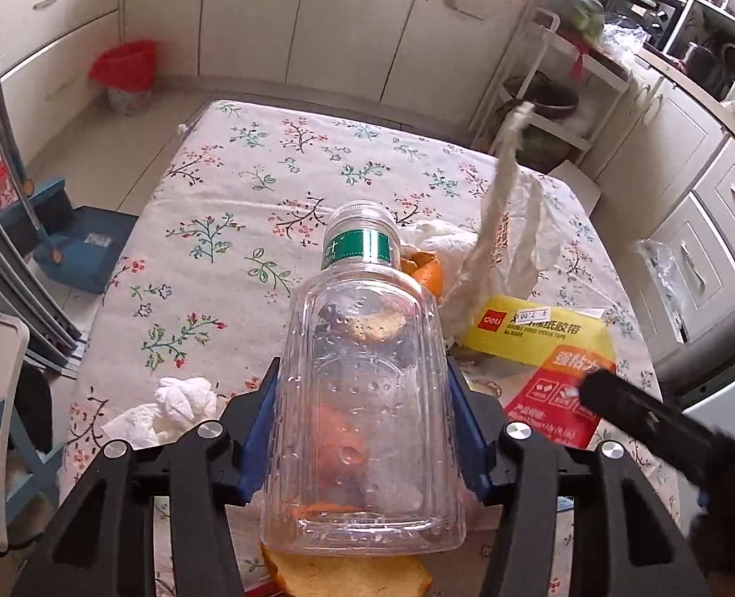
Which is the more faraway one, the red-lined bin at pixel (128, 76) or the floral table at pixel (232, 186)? the red-lined bin
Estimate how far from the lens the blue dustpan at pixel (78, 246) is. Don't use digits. twenty-two inches
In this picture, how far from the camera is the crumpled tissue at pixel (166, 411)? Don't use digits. five inches
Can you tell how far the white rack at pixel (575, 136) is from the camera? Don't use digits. thirty-six inches
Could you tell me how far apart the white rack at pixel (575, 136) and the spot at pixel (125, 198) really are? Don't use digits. fifty-six inches
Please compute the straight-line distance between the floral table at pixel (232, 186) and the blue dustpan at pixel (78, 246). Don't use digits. twenty-five inches
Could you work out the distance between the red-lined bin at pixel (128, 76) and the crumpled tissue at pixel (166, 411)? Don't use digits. forty-eight inches
